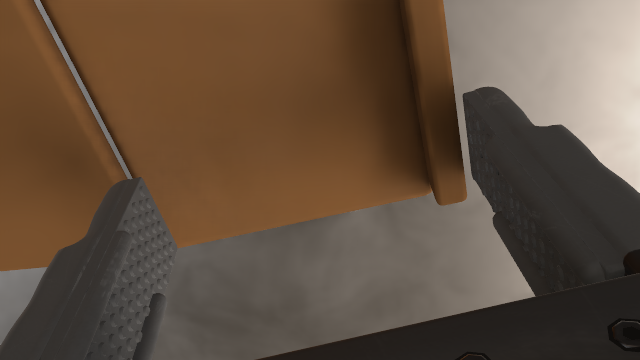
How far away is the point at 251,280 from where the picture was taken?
328mm

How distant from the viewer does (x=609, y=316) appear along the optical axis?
0.196 ft

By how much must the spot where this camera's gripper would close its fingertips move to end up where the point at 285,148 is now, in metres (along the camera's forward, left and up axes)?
(0.013, 0.008, 0.009)

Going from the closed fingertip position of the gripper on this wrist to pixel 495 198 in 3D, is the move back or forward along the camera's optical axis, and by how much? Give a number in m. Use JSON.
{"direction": "back", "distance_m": 0.020}

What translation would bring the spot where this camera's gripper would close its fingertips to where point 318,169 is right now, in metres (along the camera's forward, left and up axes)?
(0.017, -0.002, 0.002)

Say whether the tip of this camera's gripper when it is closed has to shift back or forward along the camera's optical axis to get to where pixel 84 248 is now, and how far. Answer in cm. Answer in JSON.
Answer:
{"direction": "back", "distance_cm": 3.2}

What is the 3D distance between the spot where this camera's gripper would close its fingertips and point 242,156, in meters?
0.027

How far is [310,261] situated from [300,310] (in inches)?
1.70

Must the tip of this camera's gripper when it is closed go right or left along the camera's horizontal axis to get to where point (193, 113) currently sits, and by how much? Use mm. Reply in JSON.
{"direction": "left", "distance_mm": 36}

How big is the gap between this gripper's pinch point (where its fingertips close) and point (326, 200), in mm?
25

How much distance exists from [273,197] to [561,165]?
98 millimetres

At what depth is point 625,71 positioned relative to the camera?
258mm

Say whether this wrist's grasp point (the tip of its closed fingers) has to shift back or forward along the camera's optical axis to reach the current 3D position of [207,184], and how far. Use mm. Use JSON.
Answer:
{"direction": "forward", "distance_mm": 19}

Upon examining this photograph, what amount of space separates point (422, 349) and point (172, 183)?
5.04 inches

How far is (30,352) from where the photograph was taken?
0.095 metres

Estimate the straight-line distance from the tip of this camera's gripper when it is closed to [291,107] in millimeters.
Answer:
22

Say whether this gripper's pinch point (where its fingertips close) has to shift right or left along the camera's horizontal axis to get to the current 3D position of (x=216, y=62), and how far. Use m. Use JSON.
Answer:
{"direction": "left", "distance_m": 0.028}

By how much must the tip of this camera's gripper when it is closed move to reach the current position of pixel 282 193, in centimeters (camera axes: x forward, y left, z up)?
(2.2, 1.0, -0.6)

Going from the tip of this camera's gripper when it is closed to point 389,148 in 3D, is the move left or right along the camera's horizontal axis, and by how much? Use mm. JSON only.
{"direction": "right", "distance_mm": 26}

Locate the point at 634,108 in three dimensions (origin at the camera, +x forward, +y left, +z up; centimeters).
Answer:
(26.9, -16.5, 3.8)
